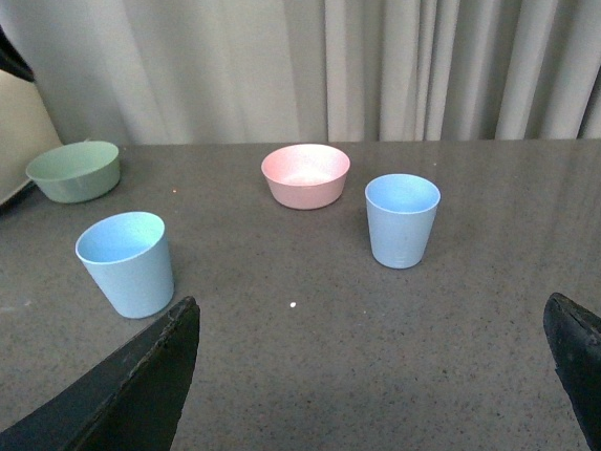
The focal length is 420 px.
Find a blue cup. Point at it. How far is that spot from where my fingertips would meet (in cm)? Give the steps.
Where the fingertips would meet: at (368, 306), depth: about 10.0 cm
Blue cup: at (402, 201), depth: about 47.7 cm
Ahead = object depth - fingertip depth = 47.7 - 10.0 = 37.7 cm
Right of the fingertips: about 6.8 cm
Down from the fingertips: about -3.5 cm
Total distance = sqrt(ahead^2 + right^2 + down^2) = sqrt(37.7^2 + 6.8^2 + (-3.5)^2) = 38.5 cm
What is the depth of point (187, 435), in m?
0.305
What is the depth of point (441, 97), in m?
0.683
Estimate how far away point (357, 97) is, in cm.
69.5
